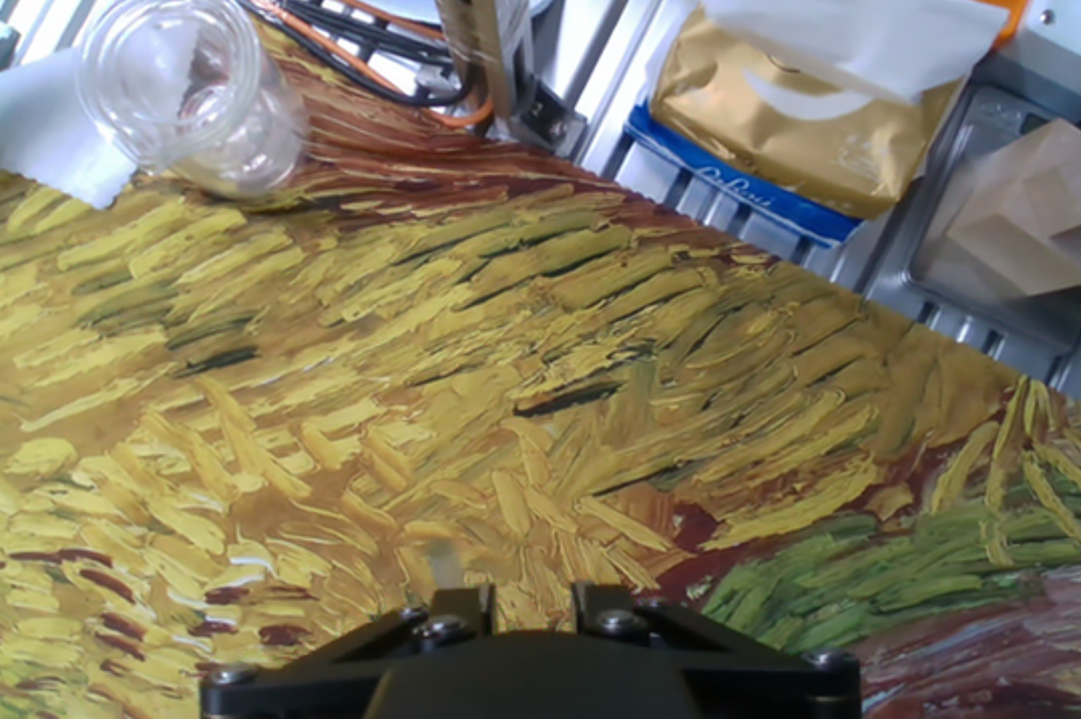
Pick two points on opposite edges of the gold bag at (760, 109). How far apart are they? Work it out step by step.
Real span ~ 13.1 cm
Edges: (659, 81), (922, 154)
Span in the image = sqrt((922 - 659)**2 + (154 - 81)**2) = 273 px
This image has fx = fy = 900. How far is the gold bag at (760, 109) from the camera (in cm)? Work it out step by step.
Distance from the camera = focal length * real span / span in the image = 900 * 13.1 / 273 = 43.2 cm
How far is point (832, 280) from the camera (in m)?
0.520
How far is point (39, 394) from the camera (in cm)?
51.2
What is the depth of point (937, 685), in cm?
50.4
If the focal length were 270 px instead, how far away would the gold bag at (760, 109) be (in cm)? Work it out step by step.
Distance from the camera = focal length * real span / span in the image = 270 * 13.1 / 273 = 13.0 cm
